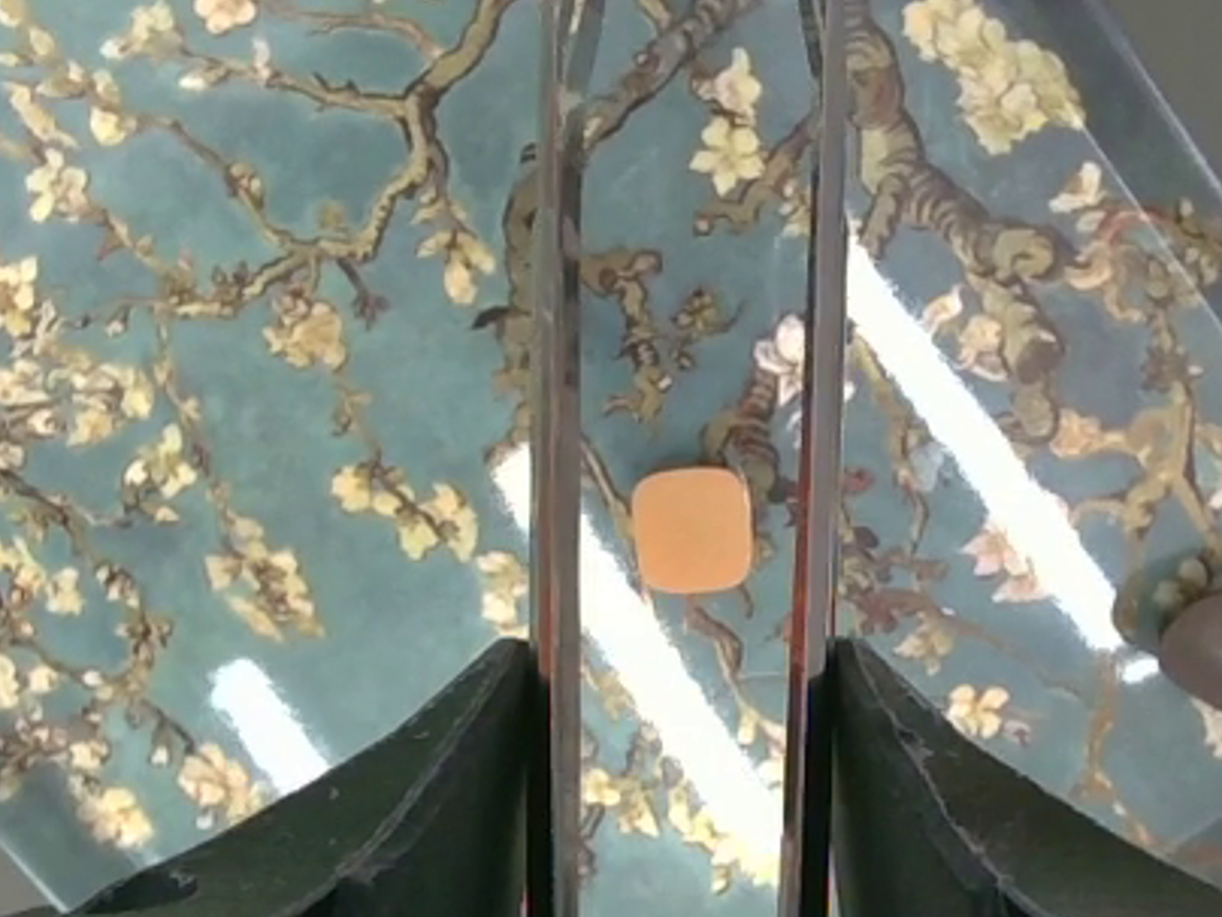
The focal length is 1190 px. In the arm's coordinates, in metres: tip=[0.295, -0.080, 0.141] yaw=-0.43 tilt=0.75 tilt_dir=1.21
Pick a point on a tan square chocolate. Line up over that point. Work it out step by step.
Tan square chocolate: at (694, 528)
Where the gripper would land: (718, 531)
Offset right in the image ≈ -0.006 m
Offset up in the image ≈ 0.001 m
Image right, in the arm's axes = (cos(yaw), sin(yaw)) = (cos(-0.43), sin(-0.43)) = (0.909, -0.417)
Image up, in the arm's axes = (-sin(yaw), cos(yaw)) = (0.417, 0.909)
Move = offset right × image right + offset up × image up = -0.006 × (0.909, -0.417) + 0.001 × (0.417, 0.909) = (-0.005, 0.003) m
Target = tip + move = (0.295, -0.080) + (-0.005, 0.003) = (0.290, -0.077) m
Length of the move = √((-0.005)² + 0.003²) = 0.006 m
Lined up before the move (within 0.02 m)? 0.006 < 0.02, so yes
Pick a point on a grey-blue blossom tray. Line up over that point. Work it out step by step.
Grey-blue blossom tray: at (107, 373)
Where the gripper would land: (718, 531)
Offset right in the image ≈ -0.141 m
Offset up in the image ≈ 0.033 m
Image right, in the arm's axes = (cos(yaw), sin(yaw)) = (cos(-0.43), sin(-0.43)) = (0.909, -0.417)
Image up, in the arm's axes = (-sin(yaw), cos(yaw)) = (0.417, 0.909)
Move = offset right × image right + offset up × image up = -0.141 × (0.909, -0.417) + 0.033 × (0.417, 0.909) = (-0.114, 0.089) m
Target = tip + move = (0.295, -0.080) + (-0.114, 0.089) = (0.181, 0.009) m
Length of the move = √((-0.114)² + 0.089²) = 0.145 m
Lined up before the move (within 0.02 m)? 0.145 ≥ 0.02, so no
